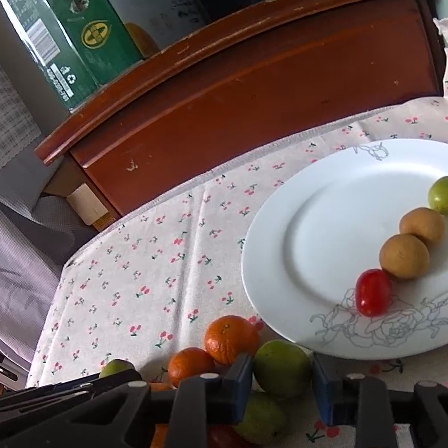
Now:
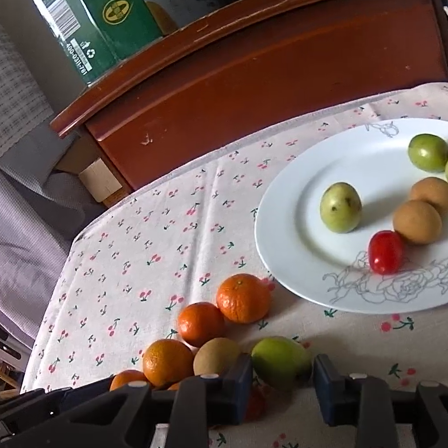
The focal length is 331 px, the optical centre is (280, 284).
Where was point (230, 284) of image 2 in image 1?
[218, 328]
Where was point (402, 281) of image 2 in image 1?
[391, 323]
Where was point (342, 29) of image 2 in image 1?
[328, 45]
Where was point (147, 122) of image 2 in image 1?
[131, 148]
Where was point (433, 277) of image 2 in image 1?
[423, 319]
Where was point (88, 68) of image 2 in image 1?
[70, 94]
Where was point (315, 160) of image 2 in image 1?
[302, 187]
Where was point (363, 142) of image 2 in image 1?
[352, 166]
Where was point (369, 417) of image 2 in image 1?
on the gripper
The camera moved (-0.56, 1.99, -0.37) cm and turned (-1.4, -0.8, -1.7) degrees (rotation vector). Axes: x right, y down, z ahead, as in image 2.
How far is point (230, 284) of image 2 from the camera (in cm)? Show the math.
In image 1: (218, 328)
Lens distortion: small
Corrected for the turn = (218, 328) rotated by (1.4, 0.8, 1.7) degrees = (222, 318)
Parallax in y = 318 - 284 = 34 px
Pixels from centre = 318 - 284 = 34 px
Depth = (focal length * move down - pixels from centre * move ahead) / parallax = (331 * 1.99 - 34 * (-0.37)) / 34 = (658.69 - (-12.58)) / 34 = 671.27 / 34 = 19.7 cm
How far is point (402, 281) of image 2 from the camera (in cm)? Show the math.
In image 1: (391, 323)
Lens distortion: too large to triangulate
Depth: about 17.1 cm
